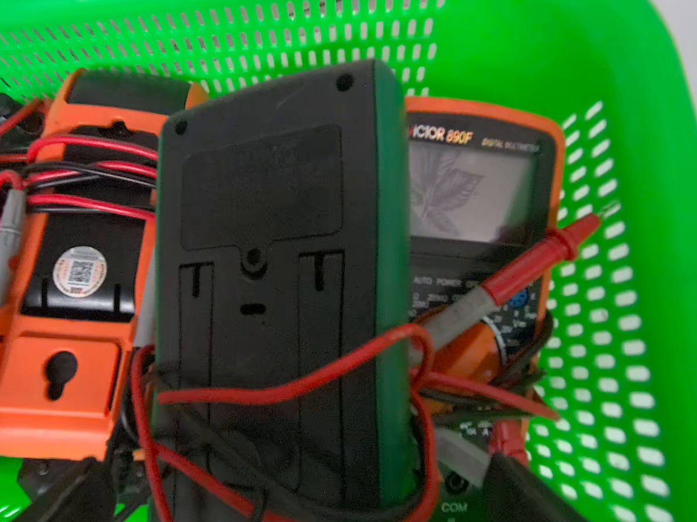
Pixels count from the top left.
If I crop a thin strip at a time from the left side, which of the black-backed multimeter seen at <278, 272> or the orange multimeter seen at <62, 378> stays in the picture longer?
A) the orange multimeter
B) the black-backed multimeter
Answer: B) the black-backed multimeter
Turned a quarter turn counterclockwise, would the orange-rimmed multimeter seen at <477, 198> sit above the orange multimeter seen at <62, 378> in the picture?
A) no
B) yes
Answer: B) yes
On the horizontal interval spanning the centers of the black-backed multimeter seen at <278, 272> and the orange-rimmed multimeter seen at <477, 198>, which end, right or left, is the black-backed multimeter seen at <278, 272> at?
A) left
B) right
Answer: A) left
